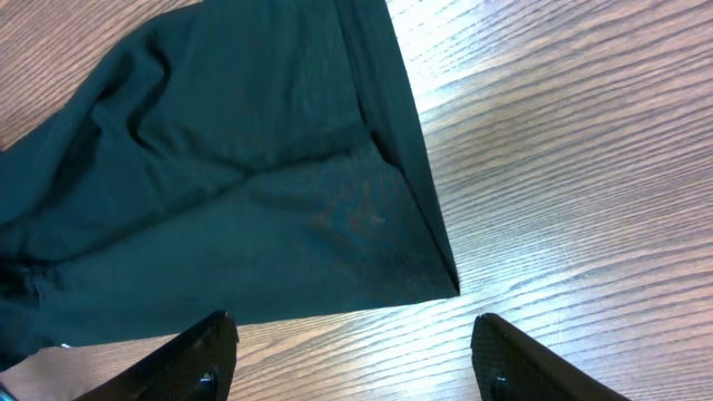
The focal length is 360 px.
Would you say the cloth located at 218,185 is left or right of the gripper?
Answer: left
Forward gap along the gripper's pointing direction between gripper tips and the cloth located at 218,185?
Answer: about 22.0 cm
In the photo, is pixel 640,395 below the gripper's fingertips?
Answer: yes
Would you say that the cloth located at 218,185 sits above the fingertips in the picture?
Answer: yes
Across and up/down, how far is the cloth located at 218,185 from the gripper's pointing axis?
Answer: left by 11.9 cm, down by 4.9 cm
